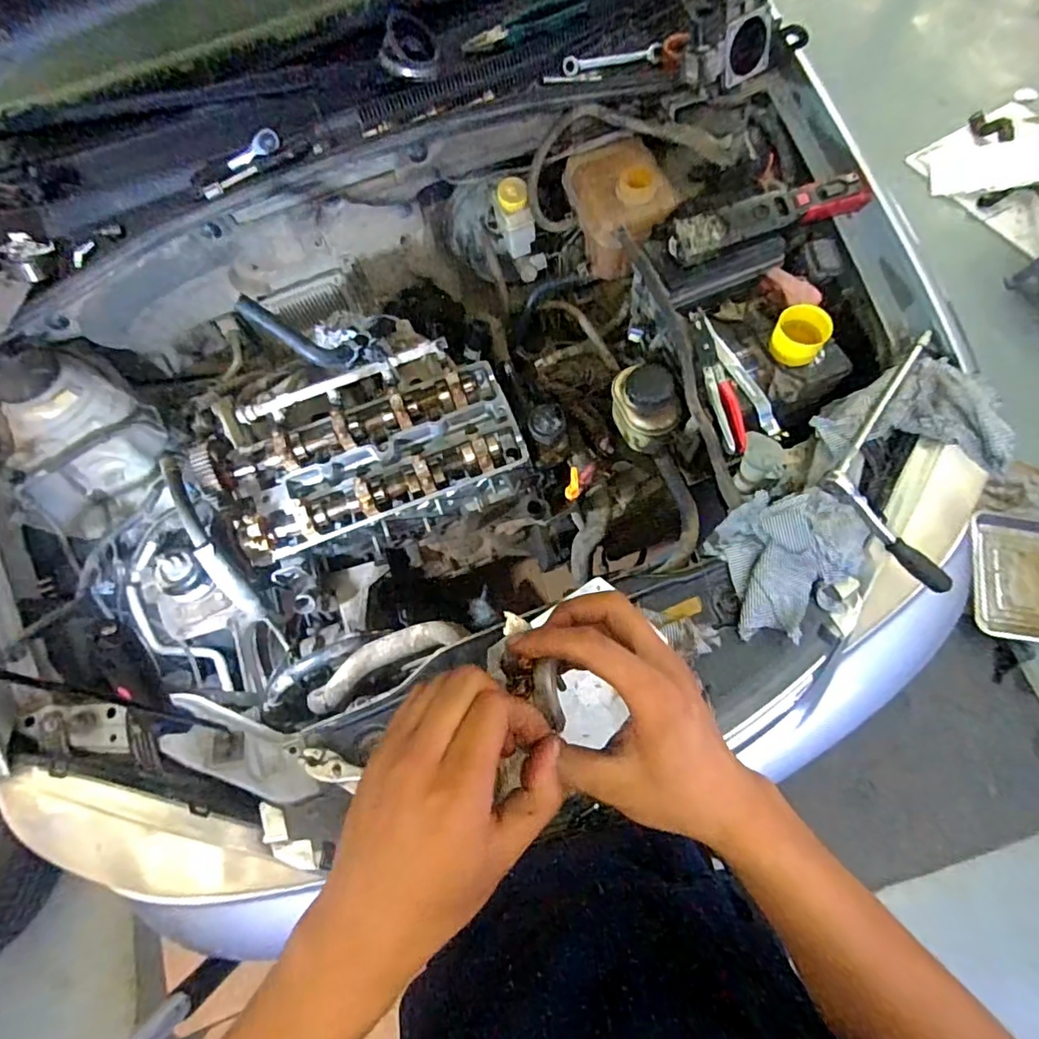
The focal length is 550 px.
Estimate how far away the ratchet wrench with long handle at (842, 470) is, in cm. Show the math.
Edge pixels: (921, 334), (943, 593)
Actual size across the line of sight ~ 34.3 cm
Apparent size = sqrt((943 - 921)**2 + (593 - 334)**2) = 260 px
Distance from the camera = focal length * actual size / apparent size = 550 * 34.3 / 260 = 72.6 cm
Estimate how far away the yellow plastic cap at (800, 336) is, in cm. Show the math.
Edge pixels: (770, 336), (832, 336)
Actual size across the line of sight ~ 8.8 cm
Apparent size = 832 - 770 = 62 px
Distance from the camera = focal length * actual size / apparent size = 550 * 8.8 / 62 = 78.1 cm
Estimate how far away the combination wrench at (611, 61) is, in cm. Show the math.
Edge pixels: (561, 68), (661, 51)
Actual size across the line of sight ~ 16.1 cm
Apparent size = sqrt((661 - 561)**2 + (68 - 51)**2) = 101 px
Distance from the camera = focal length * actual size / apparent size = 550 * 16.1 / 101 = 87.7 cm
